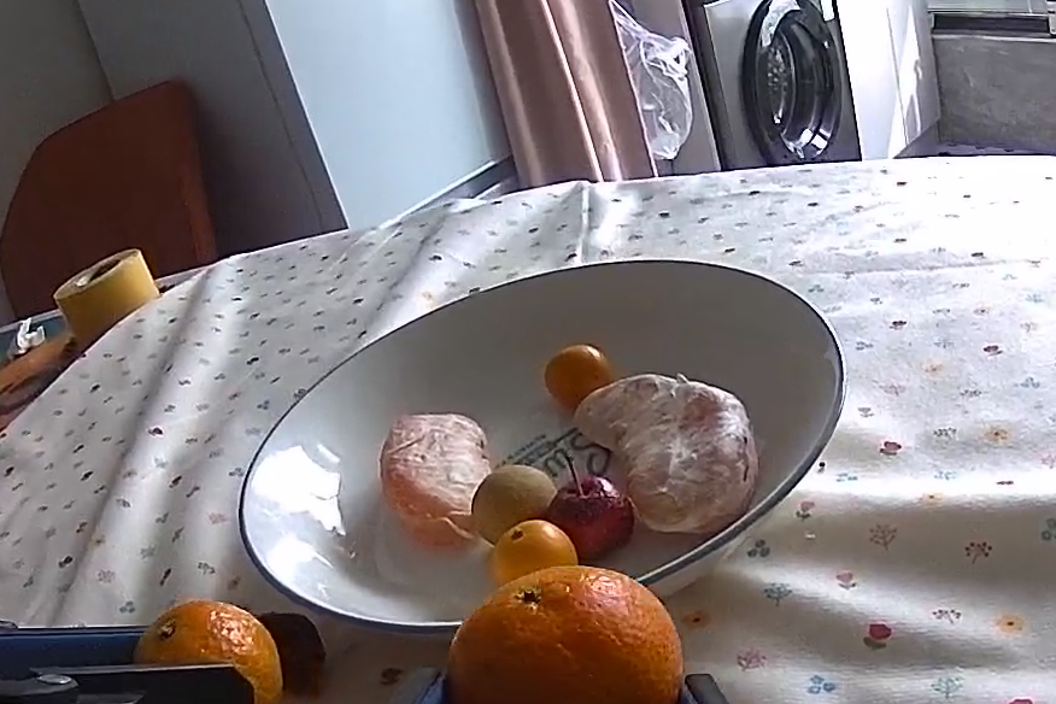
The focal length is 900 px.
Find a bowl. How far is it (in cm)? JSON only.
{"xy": [323, 535], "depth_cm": 29.8}
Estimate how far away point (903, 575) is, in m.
0.240
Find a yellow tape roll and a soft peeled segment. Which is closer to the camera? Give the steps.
Yellow tape roll: at (116, 286), depth ~ 61.2 cm
Soft peeled segment: at (685, 438), depth ~ 27.7 cm
Depths: 27.7 < 61.2
Answer: soft peeled segment
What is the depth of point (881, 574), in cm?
24.2
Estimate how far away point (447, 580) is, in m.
0.282
